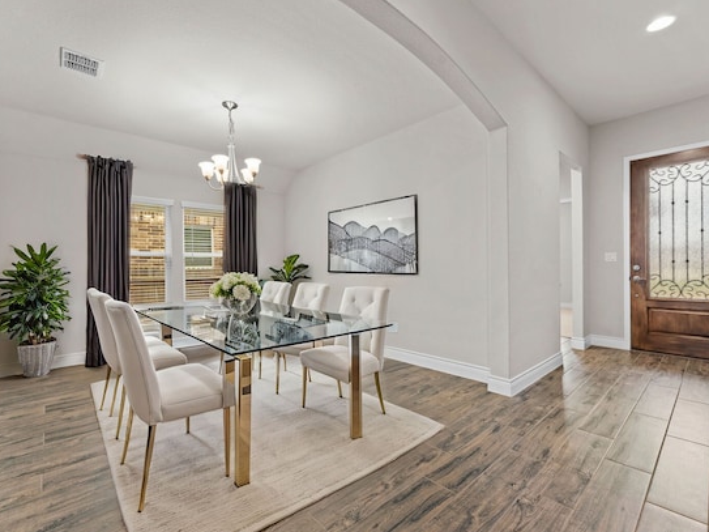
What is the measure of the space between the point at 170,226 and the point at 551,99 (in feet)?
16.0

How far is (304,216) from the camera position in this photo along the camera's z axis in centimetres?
554

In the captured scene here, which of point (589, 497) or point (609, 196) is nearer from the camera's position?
point (589, 497)

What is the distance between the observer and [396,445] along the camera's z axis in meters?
2.15

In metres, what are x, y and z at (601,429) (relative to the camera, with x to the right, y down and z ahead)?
(1.62, 1.08, 2.35)

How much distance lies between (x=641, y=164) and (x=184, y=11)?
4.98 meters

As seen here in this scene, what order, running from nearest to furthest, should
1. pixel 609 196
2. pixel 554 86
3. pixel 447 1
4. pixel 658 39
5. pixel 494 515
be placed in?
pixel 494 515
pixel 447 1
pixel 658 39
pixel 554 86
pixel 609 196

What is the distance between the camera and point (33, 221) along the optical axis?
3.77 meters

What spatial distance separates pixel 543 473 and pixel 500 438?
376 millimetres

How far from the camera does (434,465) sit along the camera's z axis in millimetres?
1939

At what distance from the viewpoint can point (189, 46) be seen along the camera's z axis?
2.46 metres

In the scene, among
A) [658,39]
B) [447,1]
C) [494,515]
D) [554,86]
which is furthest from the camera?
[554,86]

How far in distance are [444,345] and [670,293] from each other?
2.76 m

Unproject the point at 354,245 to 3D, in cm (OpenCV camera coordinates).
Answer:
(-1, -28, 469)

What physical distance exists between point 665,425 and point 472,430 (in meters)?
1.31

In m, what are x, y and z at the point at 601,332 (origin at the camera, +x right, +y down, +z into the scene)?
(3.18, 0.86, 4.61)

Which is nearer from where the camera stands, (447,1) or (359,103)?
(447,1)

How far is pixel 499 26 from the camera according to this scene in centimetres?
275

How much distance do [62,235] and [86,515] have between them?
3.51 metres

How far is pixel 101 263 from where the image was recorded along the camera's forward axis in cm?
406

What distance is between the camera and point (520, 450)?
210 cm

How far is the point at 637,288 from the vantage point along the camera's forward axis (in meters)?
4.32

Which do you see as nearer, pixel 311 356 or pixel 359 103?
pixel 311 356
